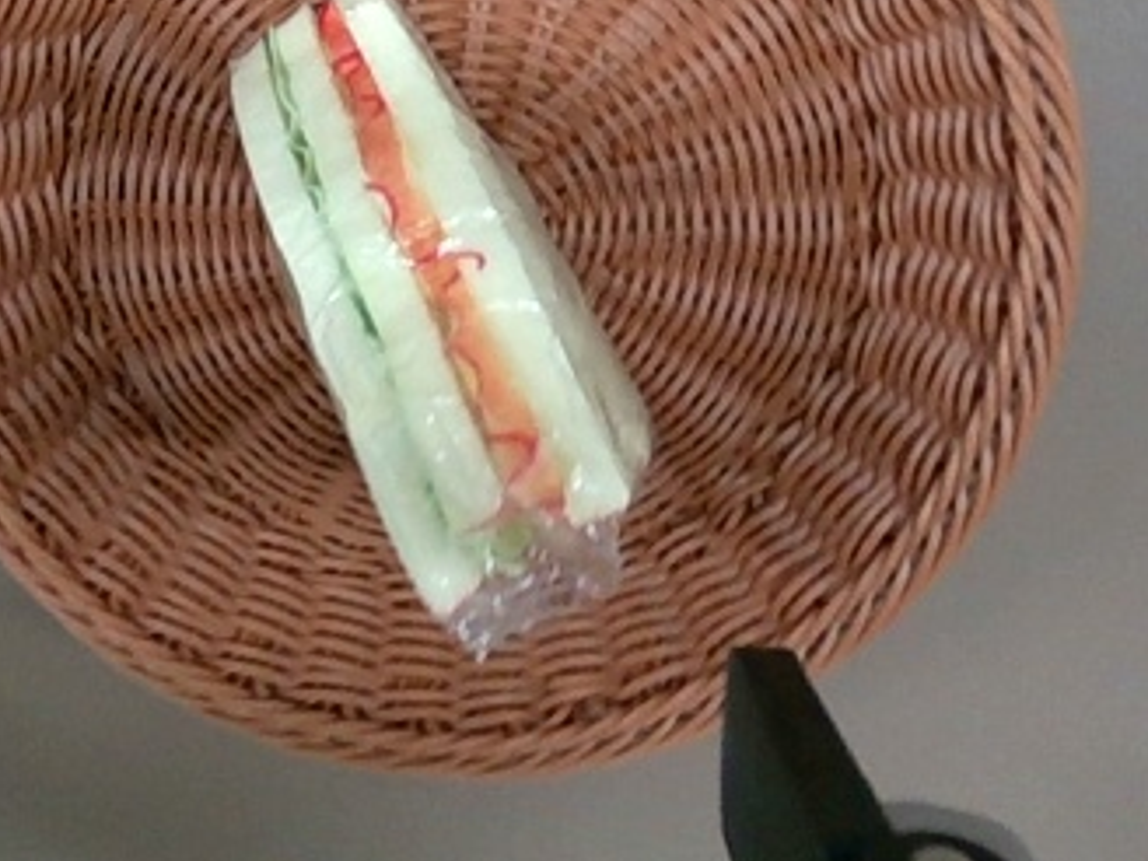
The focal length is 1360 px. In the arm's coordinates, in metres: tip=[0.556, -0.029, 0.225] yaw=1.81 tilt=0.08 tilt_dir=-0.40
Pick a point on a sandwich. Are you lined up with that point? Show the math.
Sandwich: pixel (428, 295)
Going straight down, the gripper lands at: (402, 351)
Gap right in the image ≈ 0.005 m
Gap up in the image ≈ 0.009 m
Image right, in the arm's axes = (cos(yaw), sin(yaw)) = (cos(1.81), sin(1.81)) = (-0.237, 0.972)
Image up, in the arm's axes = (-sin(yaw), cos(yaw)) = (-0.972, -0.237)
Move = gap right × image right + gap up × image up = 0.005 × (-0.237, 0.972) + 0.009 × (-0.972, -0.237) = (-0.010, 0.003) m
New position = tip + move = (0.556, -0.029) + (-0.010, 0.003) = (0.546, -0.026) m
Distance to move = √((-0.010)² + 0.003²) = 0.010 m
Lined up (within 0.02 m)? 0.010 < 0.02, so yes
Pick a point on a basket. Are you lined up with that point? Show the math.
Basket: pixel (813, 43)
Going straight down, the gripper lands at: (402, 351)
Gap right in the image ≈ 0.102 m
Gap up in the image ≈ 0.053 m
Image right, in the arm's axes = (cos(yaw), sin(yaw)) = (cos(1.81), sin(1.81)) = (-0.237, 0.972)
Image up, in the arm's axes = (-sin(yaw), cos(yaw)) = (-0.972, -0.237)
Move = gap right × image right + gap up × image up = 0.102 × (-0.237, 0.972) + 0.053 × (-0.972, -0.237) = (-0.076, 0.087) m
New position = tip + move = (0.556, -0.029) + (-0.076, 0.087) = (0.480, 0.058) m
Distance to move = √((-0.076)² + 0.087²) = 0.116 m
Lined up (within 0.02 m)? 0.116 ≥ 0.02, so no
